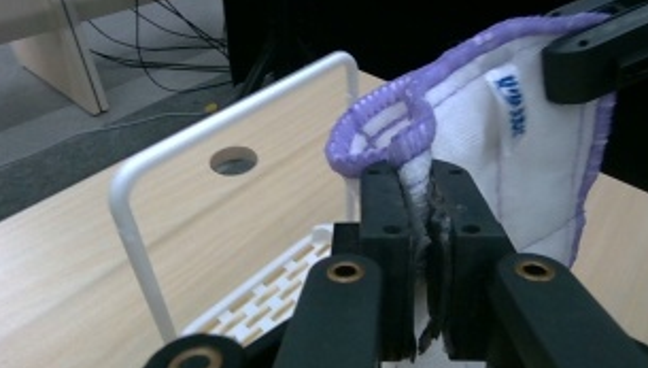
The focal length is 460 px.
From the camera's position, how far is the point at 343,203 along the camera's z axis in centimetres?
44.7

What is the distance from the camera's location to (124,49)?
78.87 inches

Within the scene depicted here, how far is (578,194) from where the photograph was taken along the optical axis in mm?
162

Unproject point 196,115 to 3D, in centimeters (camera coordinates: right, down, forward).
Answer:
(-43.9, -24.0, 165.7)

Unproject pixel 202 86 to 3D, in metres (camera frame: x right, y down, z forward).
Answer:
(-0.458, -0.377, 1.811)

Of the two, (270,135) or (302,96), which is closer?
(270,135)

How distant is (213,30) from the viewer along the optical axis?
2.064 m

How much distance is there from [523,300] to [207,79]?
6.235 ft

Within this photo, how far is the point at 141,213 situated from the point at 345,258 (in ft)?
1.324

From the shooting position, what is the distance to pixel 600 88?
0.135 meters

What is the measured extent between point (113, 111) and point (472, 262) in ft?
5.865

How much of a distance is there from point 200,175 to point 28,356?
202mm

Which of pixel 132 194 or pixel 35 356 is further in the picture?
pixel 132 194

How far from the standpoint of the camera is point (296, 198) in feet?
1.485

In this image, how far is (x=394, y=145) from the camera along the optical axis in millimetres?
102

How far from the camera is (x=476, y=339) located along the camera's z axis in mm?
75

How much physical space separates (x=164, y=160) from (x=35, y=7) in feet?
4.911

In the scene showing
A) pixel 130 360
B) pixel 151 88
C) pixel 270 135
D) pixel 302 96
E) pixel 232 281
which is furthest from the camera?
pixel 151 88

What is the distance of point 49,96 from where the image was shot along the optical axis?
1.752m

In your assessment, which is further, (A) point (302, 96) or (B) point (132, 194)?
(A) point (302, 96)

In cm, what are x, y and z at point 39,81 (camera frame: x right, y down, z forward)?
(-105.8, -38.6, 182.7)

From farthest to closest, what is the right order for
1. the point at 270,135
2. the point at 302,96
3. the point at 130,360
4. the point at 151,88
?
1. the point at 151,88
2. the point at 302,96
3. the point at 270,135
4. the point at 130,360
